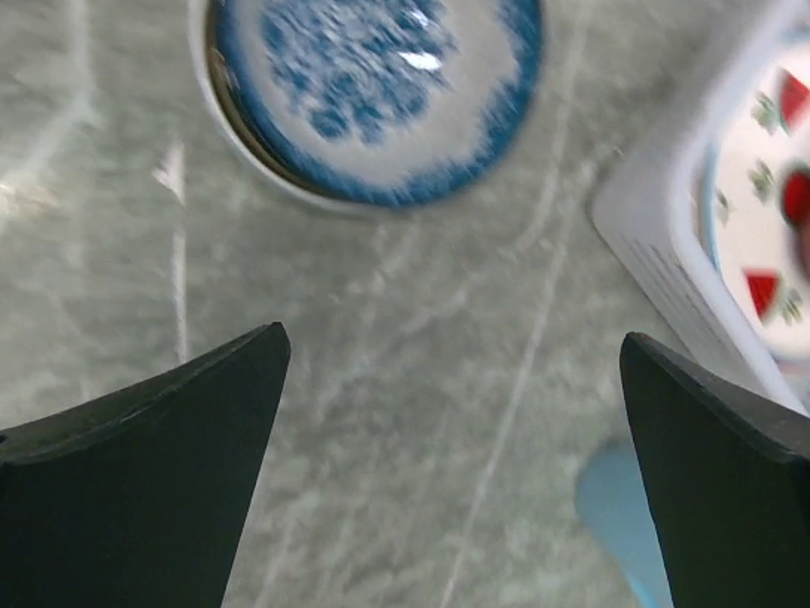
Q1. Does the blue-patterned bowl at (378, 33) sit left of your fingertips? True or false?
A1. true

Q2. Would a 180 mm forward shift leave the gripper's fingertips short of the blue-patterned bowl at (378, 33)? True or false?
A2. false

